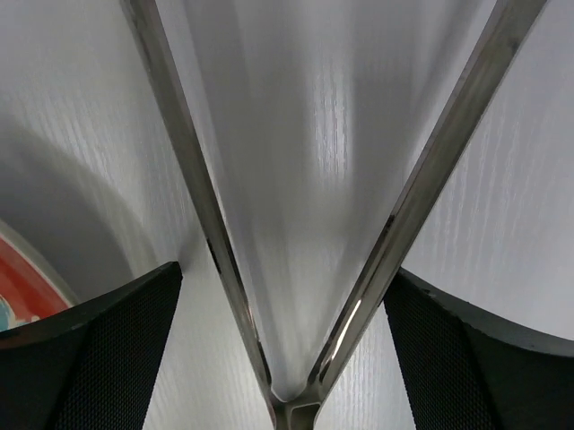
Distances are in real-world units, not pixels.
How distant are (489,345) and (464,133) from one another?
0.266 ft

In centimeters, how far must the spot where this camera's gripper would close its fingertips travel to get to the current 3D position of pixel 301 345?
5.0

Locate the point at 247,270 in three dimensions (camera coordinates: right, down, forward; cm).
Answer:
(-1.7, 2.3, 15.2)

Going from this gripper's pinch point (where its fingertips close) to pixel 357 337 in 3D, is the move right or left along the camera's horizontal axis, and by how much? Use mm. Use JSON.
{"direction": "right", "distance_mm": 37}

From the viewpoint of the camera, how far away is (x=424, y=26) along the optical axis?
0.364 ft

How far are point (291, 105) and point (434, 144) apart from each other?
5.4cm

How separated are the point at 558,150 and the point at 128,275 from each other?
18.0 centimetres

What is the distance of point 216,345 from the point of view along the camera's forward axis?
6.78 inches

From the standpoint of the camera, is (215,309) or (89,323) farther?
(215,309)

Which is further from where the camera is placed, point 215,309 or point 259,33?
point 215,309

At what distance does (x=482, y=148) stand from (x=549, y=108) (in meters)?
0.025

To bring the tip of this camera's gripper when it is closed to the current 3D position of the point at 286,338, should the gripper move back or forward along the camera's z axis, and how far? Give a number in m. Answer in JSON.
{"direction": "forward", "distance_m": 0.022}

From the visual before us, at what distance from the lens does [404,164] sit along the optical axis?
5.20 inches

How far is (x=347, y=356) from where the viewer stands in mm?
173

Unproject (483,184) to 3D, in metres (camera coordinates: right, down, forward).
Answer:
(0.077, -0.013, 0.136)

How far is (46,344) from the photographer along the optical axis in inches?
2.56

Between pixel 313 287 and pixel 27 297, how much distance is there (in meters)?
0.117

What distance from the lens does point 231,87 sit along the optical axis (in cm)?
11.8

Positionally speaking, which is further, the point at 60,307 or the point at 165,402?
the point at 165,402

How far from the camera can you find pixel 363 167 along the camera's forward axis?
13.2cm

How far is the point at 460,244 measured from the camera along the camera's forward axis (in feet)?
0.487

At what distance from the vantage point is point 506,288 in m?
0.160

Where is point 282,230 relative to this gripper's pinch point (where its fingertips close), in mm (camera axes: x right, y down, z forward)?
(2, -15, -5)

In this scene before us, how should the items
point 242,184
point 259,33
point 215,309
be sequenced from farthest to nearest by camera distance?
point 215,309 > point 242,184 > point 259,33

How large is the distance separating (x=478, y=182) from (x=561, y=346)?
0.269 ft

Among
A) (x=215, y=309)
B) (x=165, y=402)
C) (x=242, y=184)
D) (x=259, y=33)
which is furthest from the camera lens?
(x=165, y=402)

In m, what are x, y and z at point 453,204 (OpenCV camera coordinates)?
(0.067, -0.005, 0.140)
